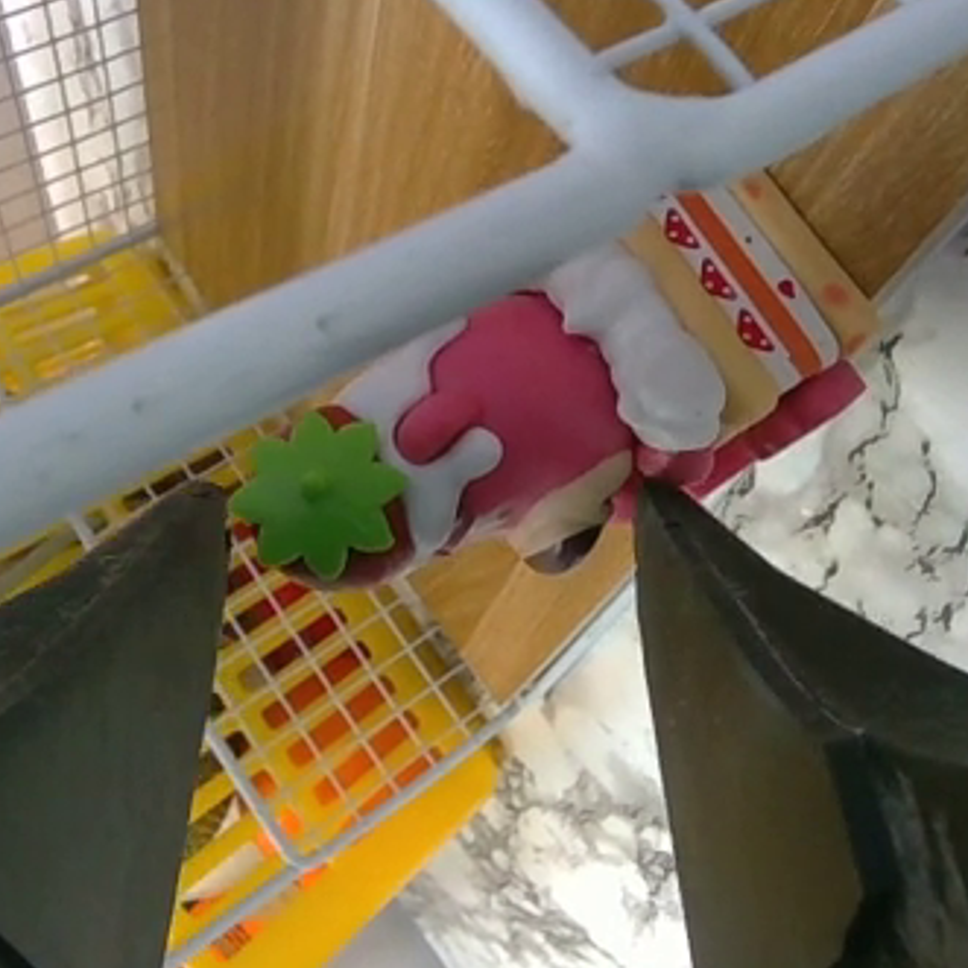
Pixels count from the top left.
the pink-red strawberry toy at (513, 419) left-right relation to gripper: Right
